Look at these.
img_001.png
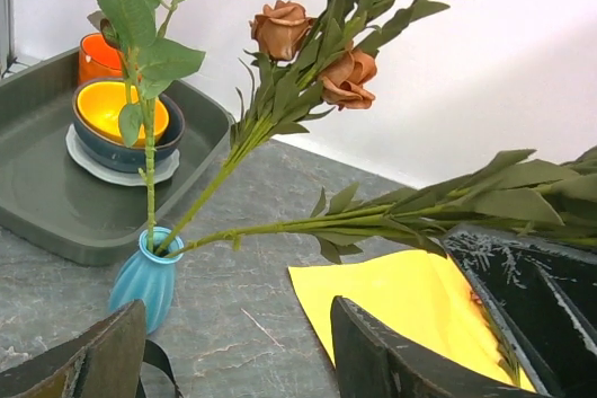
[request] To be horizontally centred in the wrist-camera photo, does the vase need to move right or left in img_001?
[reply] right
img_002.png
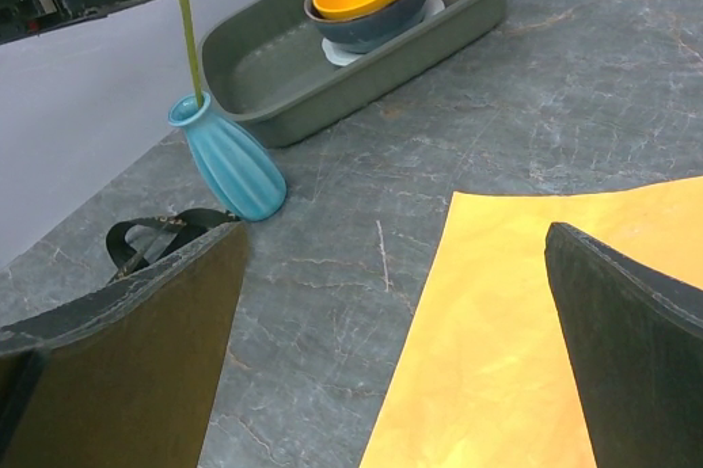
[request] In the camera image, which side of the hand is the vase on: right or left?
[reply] left
